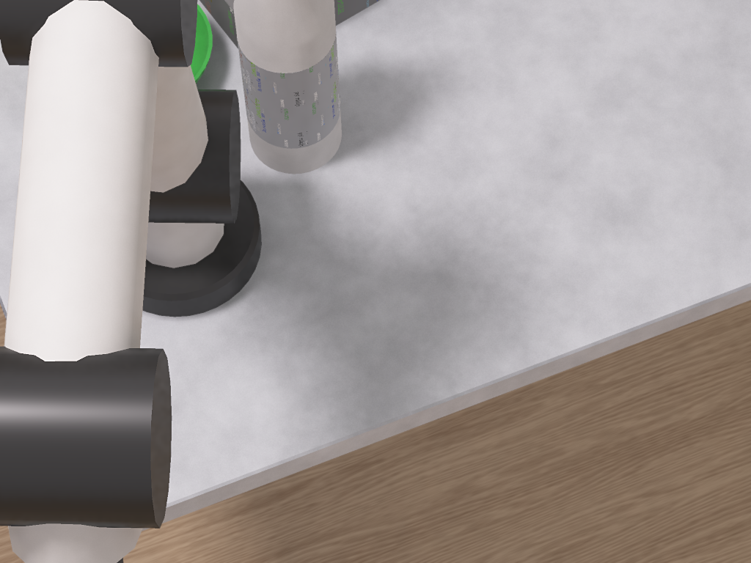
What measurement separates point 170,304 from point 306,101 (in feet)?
0.624

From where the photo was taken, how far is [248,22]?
1725 mm

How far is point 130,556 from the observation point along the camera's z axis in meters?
2.613

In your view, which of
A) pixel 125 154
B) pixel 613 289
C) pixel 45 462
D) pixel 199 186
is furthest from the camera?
pixel 613 289

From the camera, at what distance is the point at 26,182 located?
1331mm

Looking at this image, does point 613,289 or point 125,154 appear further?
point 613,289

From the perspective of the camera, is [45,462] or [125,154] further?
[125,154]

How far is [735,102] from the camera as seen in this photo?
75.40 inches

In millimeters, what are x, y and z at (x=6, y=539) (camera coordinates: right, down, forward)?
(-418, 292, 2625)

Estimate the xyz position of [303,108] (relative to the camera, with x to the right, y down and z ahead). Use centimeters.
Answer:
(-5.6, -13.5, 180.5)

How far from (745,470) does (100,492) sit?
1508 millimetres

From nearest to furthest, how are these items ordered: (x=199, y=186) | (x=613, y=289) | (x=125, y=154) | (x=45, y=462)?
(x=45, y=462) < (x=125, y=154) < (x=199, y=186) < (x=613, y=289)

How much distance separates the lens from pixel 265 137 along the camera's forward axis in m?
1.853

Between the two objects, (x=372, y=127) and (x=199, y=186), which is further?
(x=372, y=127)

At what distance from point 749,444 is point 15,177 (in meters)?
1.092

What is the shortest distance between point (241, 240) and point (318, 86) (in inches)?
5.38

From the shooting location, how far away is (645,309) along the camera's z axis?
1.826m

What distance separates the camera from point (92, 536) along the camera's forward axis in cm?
129.7

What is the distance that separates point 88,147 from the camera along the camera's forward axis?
1.322m

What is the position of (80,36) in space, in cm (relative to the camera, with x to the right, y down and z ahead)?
(-17.2, -14.3, 134.8)

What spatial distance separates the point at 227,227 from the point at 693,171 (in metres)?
0.382

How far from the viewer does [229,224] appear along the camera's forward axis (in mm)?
1829

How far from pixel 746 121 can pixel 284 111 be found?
1.277 feet
